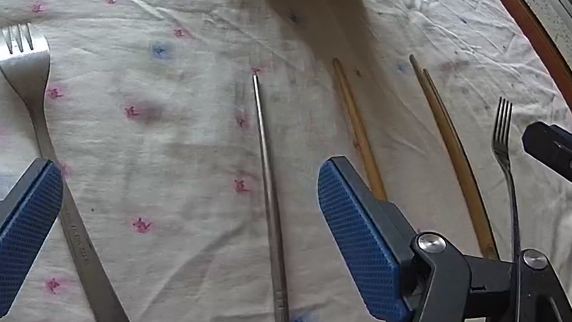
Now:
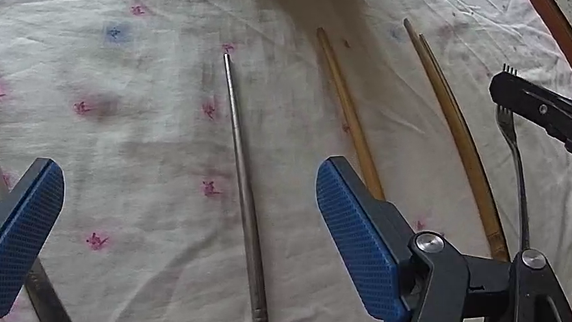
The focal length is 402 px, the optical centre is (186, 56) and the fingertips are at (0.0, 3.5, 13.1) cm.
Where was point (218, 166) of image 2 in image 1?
[248, 168]
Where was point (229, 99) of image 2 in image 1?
[257, 114]
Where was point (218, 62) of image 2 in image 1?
[248, 81]
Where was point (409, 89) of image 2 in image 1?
[412, 115]
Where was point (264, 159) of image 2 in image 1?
[286, 166]
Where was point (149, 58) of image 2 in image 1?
[190, 74]
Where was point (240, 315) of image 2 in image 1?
[263, 297]
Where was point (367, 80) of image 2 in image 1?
[375, 104]
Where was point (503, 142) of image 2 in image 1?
[497, 167]
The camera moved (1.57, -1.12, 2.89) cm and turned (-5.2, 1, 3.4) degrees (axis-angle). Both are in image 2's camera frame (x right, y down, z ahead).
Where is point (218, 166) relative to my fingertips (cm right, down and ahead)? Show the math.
In image 1: (248, 168)
Lens distortion: small
With the camera's turn undone = (248, 168) rotated by (5.2, -1, -3.4) degrees = (245, 126)
Parallax in y = 126 - 166 = -40 px
Pixels from centre = 126 - 56 = 70 px
Depth = (focal length * move down - pixels from centre * move ahead) / parallax = (402 * (-1.12) - 70 * 2.89) / (-40) = (-450.24 - 202.3) / (-40) = -652.54 / (-40) = 16.3 cm
Right of the camera: about 1.4 cm
Down from the camera: about 4.6 cm
Offset = (right, down, depth) - fingertips = (1.4, 4.6, 16.3) - (0.0, 3.5, 13.1) = (1.4, 1.1, 3.2) cm
If I closed now, would that point be between the fingertips? no
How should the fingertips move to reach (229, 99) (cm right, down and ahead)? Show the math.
In image 1: (257, 114)
Lens distortion: small
With the camera's turn undone = (257, 114) rotated by (5.2, -1, -3.4) degrees = (251, 73)
Parallax in y = 73 - 99 = -26 px
Pixels from centre = 73 - 56 = 17 px
Depth = (focal length * move down - pixels from centre * move ahead) / parallax = (402 * (-1.12) - 17 * 2.89) / (-26) = (-450.24 - 49.13) / (-26) = -499.37 / (-26) = 19.2 cm
Right of the camera = (x - centre x) * depth / focal length = (229 - 186) * 19.2 / 402 = 2.1 cm
Down from the camera = (y - centre y) * depth / focal length = (99 - 56) * 19.2 / 402 = 2.1 cm
Offset = (right, down, depth) - fingertips = (2.1, 2.1, 19.2) - (0.0, 3.5, 13.1) = (2.1, -1.4, 6.1) cm
If I closed now, would that point be between the fingertips? no
